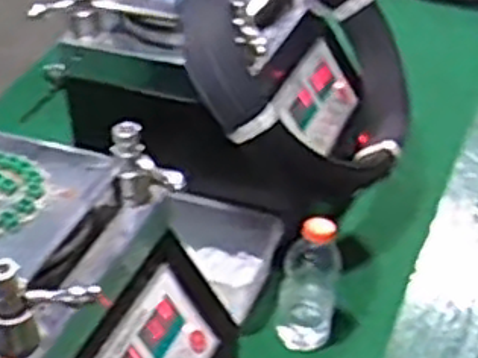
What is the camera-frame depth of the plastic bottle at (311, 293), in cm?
86.0
